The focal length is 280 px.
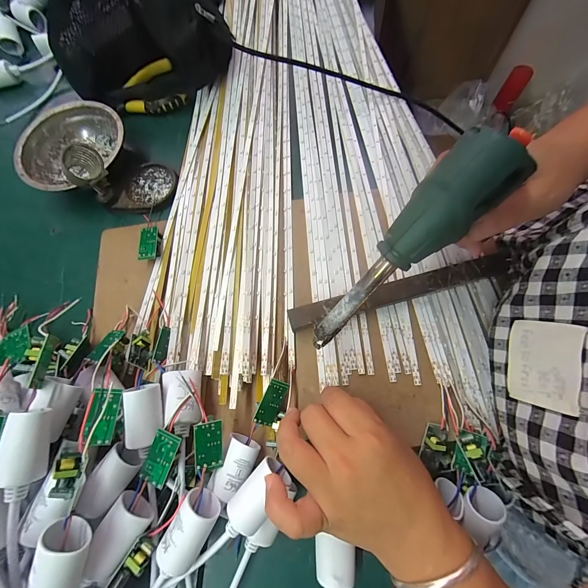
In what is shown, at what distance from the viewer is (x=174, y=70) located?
0.403 meters

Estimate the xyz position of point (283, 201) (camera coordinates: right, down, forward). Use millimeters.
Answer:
(-12, -106, 323)

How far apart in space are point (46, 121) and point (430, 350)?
51.2cm

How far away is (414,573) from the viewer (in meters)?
0.175

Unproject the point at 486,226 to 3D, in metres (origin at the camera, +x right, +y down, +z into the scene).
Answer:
(0.132, -0.046, 0.193)

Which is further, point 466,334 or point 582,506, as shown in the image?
point 466,334

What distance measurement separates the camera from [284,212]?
1.049 feet

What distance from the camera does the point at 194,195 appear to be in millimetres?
333

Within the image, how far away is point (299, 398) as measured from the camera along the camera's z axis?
25.8cm

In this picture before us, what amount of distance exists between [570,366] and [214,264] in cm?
29.6

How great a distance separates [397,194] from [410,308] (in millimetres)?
132

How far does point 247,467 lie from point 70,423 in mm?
155

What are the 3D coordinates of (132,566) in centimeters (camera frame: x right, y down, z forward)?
(-11.0, 18.6, 19.2)

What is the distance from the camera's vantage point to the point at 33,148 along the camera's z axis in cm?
34.0

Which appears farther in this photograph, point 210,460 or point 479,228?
point 210,460

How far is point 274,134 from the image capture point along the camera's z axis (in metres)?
0.353

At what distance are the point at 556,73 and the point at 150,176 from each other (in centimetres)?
114.9

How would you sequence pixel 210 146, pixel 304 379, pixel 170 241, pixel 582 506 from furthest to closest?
pixel 210 146 → pixel 170 241 → pixel 304 379 → pixel 582 506

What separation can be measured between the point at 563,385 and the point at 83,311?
0.427m

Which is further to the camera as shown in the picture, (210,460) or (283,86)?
(283,86)

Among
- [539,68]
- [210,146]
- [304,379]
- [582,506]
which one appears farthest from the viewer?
[539,68]

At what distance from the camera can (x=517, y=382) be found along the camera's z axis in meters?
0.205

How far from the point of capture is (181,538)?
0.620ft
